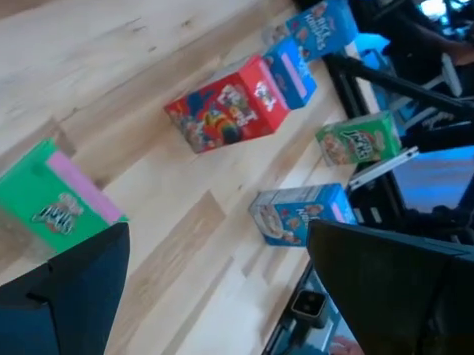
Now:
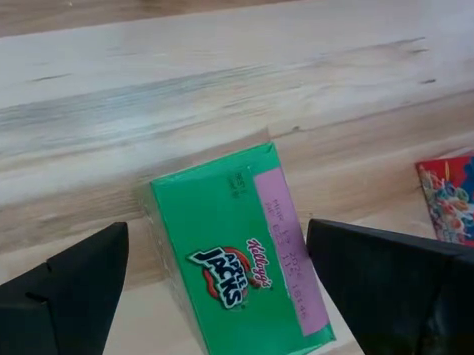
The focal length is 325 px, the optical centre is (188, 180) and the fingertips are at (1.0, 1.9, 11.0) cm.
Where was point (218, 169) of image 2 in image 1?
[26, 162]
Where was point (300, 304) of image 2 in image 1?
[103, 213]
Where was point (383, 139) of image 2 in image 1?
[138, 97]
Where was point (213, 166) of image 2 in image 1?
[23, 161]
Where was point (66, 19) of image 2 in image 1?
out of view
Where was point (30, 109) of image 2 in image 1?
out of view
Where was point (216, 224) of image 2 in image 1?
[37, 195]
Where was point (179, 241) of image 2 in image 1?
[23, 214]
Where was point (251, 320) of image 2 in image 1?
[80, 233]
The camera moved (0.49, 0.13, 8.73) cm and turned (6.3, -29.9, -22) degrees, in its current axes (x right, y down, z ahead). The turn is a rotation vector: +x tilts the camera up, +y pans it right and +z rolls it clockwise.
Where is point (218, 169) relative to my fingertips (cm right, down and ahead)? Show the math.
Match in image 1: (26, 162)
Lens distortion: small
Corrected for the turn = (26, 162) rotated by (-6.3, 29.9, 22) degrees = (214, 175)
Shift in y = 175 - 169 = 6 px, too small to triangulate
Estimated depth ≈ 9.9 cm
Right of the camera = (x - centre x) · depth / focal length = (218 - 188) · 9.9 / 325 = 0.9 cm
Down from the camera = (y - centre y) · depth / focal length = (169 - 180) · 9.9 / 325 = -0.3 cm
From the fingertips = (right, down, depth) - fingertips = (0.9, -0.3, 9.9) - (1.0, 1.9, 11.0) = (-0.1, -2.2, -1.1) cm
Between the fingers? no
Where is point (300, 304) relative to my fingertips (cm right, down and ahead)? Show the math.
Match in image 1: (103, 213)
Lens distortion: small
Corrected for the turn = (103, 213) rotated by (-6.3, 29.9, 22) degrees = (259, 247)
Shift in y = 247 - 304 = -57 px
Pixels from centre = 247 - 180 = 67 px
Depth = (focal length · move down - pixels from centre · move ahead) / shift = (325 · 0.13 - 67 · 8.73) / (-57) = (42.25 - 584.91) / (-57) = -542.66 / (-57) = 9.5 cm
Right of the camera = (x - centre x) · depth / focal length = (300 - 188) · 9.5 / 325 = 3.3 cm
Down from the camera = (y - centre y) · depth / focal length = (304 - 180) · 9.5 / 325 = 3.6 cm
From the fingertips = (right, down, depth) - fingertips = (3.3, 3.6, 9.5) - (1.0, 1.9, 11.0) = (2.3, 1.7, -1.5) cm
Between the fingers? maybe
